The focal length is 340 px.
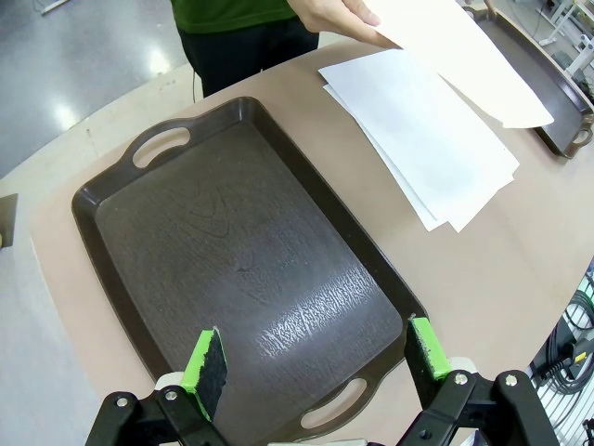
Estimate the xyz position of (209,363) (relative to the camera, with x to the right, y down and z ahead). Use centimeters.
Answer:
(-3.1, 4.9, 11.1)

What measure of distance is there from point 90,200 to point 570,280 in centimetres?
73.9

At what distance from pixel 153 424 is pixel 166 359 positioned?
11.29 inches

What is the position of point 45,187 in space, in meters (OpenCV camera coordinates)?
(-1.184, -0.188, 1.281)

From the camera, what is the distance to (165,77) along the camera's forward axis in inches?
60.95

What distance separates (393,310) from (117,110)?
1635 mm

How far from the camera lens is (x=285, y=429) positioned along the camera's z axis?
1.049 feet

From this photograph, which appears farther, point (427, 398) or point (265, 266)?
point (265, 266)

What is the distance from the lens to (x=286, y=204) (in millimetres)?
410

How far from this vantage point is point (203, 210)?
39.8 centimetres

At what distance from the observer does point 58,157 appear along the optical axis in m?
1.34

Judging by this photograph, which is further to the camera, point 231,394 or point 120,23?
point 120,23

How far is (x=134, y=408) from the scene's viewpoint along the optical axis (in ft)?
0.26

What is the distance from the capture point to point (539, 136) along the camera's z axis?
51.7 centimetres

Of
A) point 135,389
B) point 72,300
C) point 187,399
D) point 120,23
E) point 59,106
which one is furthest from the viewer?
point 120,23

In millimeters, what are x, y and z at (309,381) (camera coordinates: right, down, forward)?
(16, 169, 342)

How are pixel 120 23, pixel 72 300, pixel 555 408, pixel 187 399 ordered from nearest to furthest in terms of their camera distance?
pixel 187 399
pixel 72 300
pixel 555 408
pixel 120 23

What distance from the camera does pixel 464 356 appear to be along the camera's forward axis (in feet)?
1.22

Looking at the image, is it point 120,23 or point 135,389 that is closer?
point 135,389

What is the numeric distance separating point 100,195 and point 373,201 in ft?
1.18

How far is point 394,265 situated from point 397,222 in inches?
2.28

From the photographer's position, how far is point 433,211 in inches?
17.12

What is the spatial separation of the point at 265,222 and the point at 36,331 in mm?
1332
